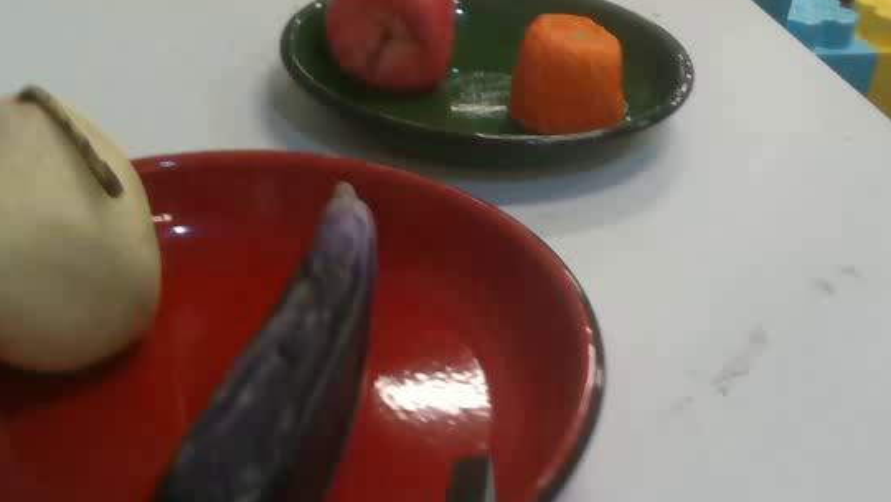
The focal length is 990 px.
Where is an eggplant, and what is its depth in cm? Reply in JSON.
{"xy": [248, 478], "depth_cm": 26.5}
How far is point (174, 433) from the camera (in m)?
0.330
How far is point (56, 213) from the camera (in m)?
0.308
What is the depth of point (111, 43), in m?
0.567
